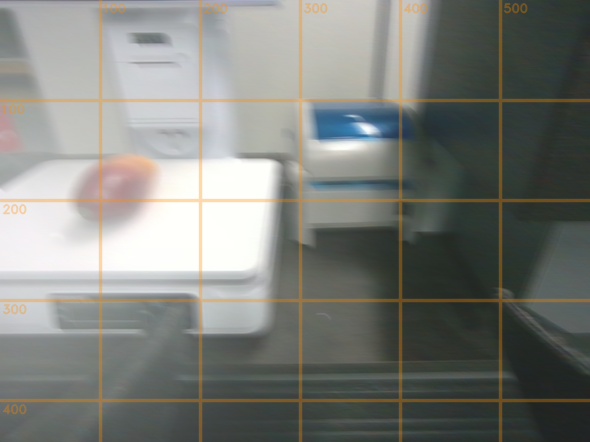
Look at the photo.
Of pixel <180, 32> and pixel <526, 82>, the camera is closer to pixel <526, 82>.
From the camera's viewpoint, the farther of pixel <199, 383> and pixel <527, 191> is pixel <199, 383>.
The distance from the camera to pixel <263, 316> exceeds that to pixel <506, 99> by 3.5 inches.
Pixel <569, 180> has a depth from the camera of 9.2 inches.
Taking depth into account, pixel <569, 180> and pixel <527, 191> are 0.9 inches apart.
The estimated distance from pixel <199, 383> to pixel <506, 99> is 13.9 inches.
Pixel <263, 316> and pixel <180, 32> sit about 16.3 inches from each other.
